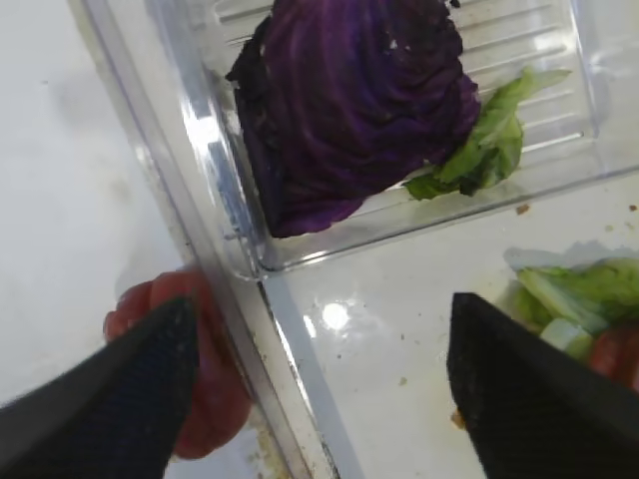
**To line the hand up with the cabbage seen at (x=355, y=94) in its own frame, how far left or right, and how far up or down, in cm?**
It's 1.4 cm to the right and 4.4 cm up in the gripper's frame.

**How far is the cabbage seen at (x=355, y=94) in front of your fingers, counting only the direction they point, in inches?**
4.0 in.

